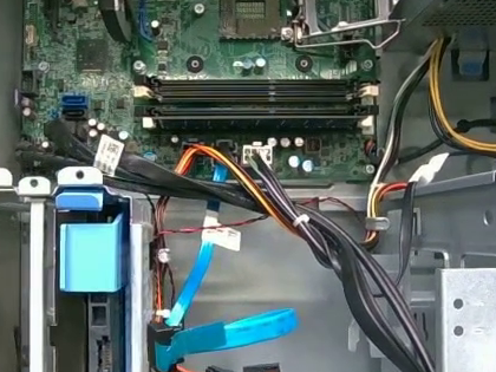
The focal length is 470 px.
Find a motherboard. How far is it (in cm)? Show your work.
Location: (160, 47)
Endpoints: (24, 56), (376, 56)
Size in the image = 376 - 24 = 352 px
Actual size: about 24.3 cm
Distance = focal length * actual size / size in the image = 470 * 24.3 / 352 = 32.4 cm
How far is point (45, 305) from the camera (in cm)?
18.5
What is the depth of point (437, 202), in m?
0.238
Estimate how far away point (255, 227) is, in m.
0.338
